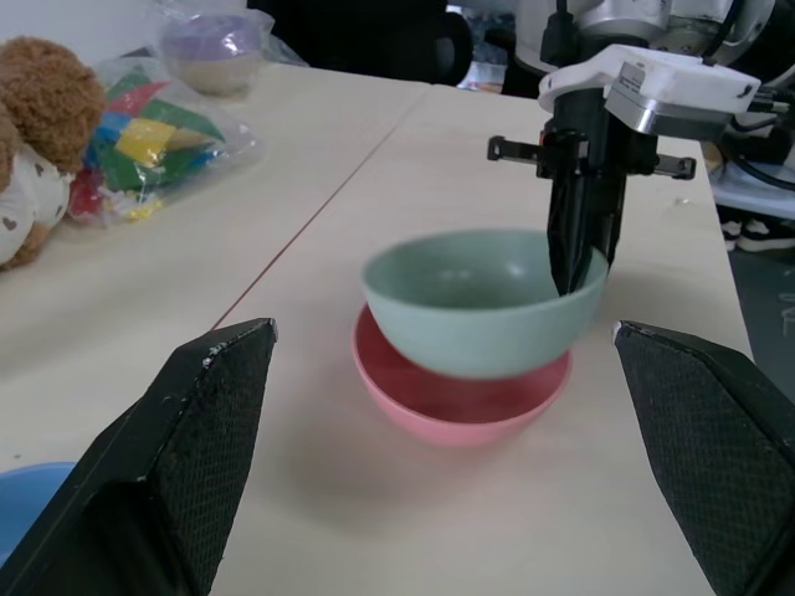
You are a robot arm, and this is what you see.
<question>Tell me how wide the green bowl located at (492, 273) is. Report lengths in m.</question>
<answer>~0.107 meters</answer>
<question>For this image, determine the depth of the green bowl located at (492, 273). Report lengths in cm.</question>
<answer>~29.3 centimeters</answer>
